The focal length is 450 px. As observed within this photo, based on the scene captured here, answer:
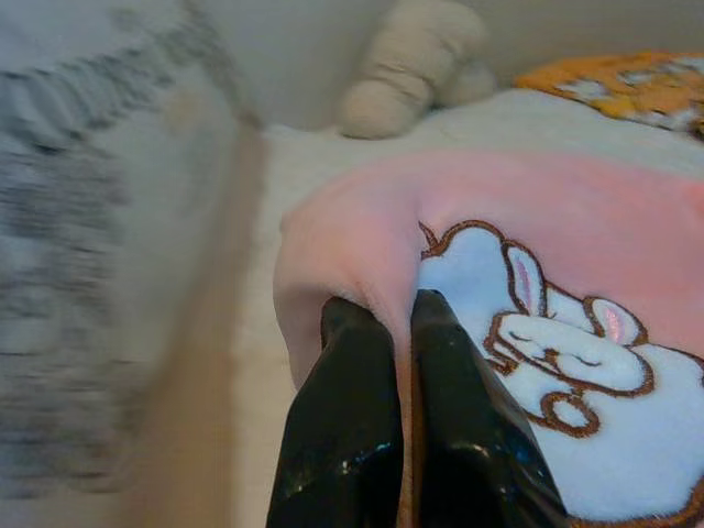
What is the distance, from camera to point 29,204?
0.281m

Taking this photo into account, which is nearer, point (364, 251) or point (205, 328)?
point (364, 251)

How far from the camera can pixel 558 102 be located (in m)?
1.050

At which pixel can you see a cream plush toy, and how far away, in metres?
[424, 61], 1.009 metres

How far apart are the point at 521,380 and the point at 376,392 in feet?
0.191

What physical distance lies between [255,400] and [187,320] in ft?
0.347

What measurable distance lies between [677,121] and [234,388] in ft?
3.090

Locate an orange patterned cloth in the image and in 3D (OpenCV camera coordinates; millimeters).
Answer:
(627, 76), at (688, -480, 1117)

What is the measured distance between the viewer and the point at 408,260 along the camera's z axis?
0.303ft

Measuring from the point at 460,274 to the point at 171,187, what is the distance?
1.545 feet

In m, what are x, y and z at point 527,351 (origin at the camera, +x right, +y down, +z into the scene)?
(0.044, 0.022, 0.114)

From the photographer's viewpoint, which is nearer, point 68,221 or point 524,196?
point 524,196

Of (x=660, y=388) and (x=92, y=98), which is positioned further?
(x=92, y=98)

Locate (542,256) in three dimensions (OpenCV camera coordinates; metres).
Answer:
(0.056, -0.003, 0.132)

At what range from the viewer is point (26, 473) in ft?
0.718

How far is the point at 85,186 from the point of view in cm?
34.5

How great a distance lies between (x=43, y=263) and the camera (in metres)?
0.275

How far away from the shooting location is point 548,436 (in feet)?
0.299

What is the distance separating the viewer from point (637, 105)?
0.956m
